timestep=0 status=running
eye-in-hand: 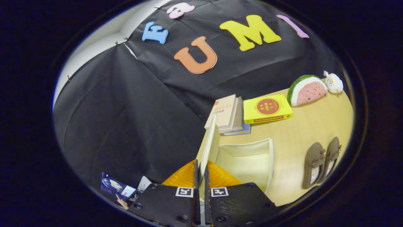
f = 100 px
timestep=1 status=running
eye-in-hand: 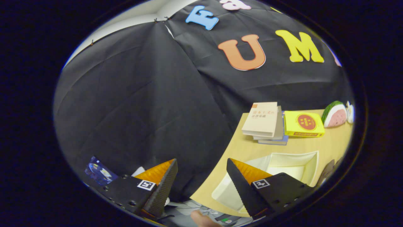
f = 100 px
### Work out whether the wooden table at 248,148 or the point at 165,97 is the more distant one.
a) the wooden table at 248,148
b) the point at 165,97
b

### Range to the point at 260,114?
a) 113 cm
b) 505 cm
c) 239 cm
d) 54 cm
d

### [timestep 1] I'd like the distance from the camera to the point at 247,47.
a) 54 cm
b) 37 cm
a

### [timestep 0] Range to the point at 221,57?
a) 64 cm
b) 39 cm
a

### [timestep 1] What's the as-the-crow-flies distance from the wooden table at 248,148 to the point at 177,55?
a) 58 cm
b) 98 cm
b

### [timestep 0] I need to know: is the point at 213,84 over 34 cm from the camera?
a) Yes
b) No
a

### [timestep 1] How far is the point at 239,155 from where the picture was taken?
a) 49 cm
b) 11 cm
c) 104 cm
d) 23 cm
a

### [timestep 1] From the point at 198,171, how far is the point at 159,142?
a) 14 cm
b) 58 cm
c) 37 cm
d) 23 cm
b

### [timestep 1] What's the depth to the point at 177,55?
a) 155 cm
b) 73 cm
b

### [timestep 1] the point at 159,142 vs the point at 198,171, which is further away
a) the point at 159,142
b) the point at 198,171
b

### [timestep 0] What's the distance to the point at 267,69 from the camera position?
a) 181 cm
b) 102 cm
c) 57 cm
c

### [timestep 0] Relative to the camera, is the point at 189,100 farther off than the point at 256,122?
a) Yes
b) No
a

